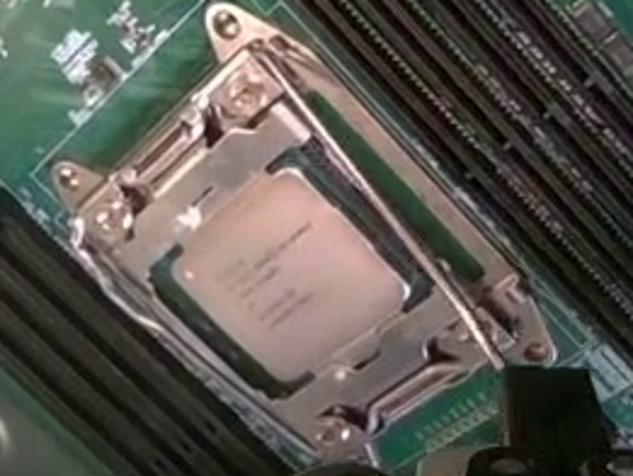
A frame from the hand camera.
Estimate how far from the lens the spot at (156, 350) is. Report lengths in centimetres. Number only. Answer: 23.7
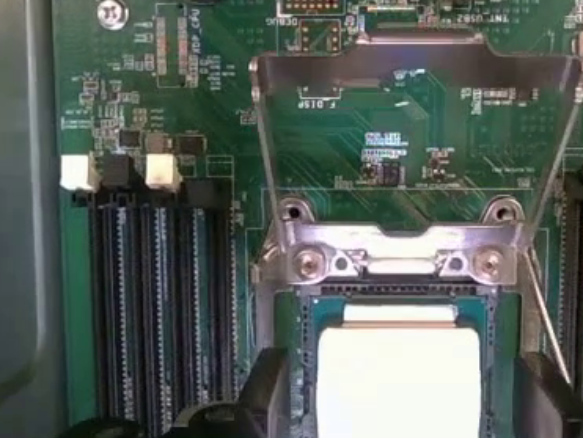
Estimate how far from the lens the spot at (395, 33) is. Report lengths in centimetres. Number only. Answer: 15.3
